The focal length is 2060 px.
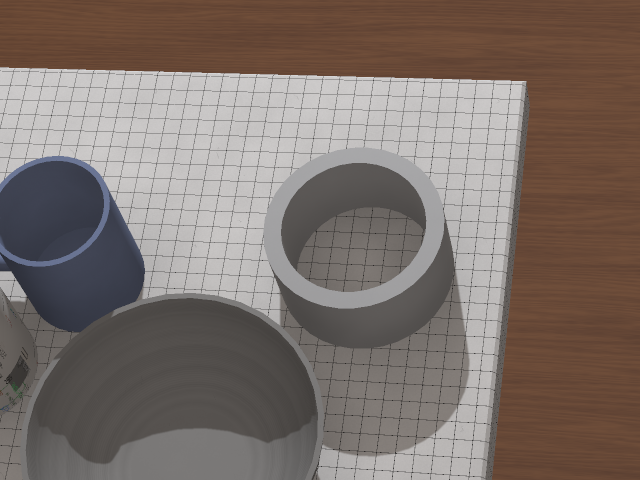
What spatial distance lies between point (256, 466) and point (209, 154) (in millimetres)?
195

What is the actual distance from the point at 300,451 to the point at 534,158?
1.114 meters

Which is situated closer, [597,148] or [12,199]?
[12,199]

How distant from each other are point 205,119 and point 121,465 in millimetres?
214

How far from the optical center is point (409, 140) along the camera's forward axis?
1140mm

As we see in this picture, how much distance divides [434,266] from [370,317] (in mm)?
42

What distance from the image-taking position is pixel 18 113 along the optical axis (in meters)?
1.192

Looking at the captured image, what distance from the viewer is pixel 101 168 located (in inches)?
45.84

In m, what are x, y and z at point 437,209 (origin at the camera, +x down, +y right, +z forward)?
(-0.016, 0.061, 1.061)

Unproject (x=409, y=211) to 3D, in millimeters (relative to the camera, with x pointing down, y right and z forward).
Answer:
(-15, 48, 1109)

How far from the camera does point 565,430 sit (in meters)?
1.967

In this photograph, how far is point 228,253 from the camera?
3.690 ft

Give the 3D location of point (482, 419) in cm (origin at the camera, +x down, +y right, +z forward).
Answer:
(9.2, 8.3, 105.4)

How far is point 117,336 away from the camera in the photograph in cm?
107.3

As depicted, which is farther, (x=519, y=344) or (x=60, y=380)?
(x=519, y=344)

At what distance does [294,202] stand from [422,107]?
110 mm

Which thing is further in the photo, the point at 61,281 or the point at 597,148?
the point at 597,148

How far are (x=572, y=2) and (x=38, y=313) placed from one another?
46.86 inches

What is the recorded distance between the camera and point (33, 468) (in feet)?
3.402

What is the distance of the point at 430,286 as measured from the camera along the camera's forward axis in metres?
1.061

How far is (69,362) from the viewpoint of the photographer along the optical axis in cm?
106.3
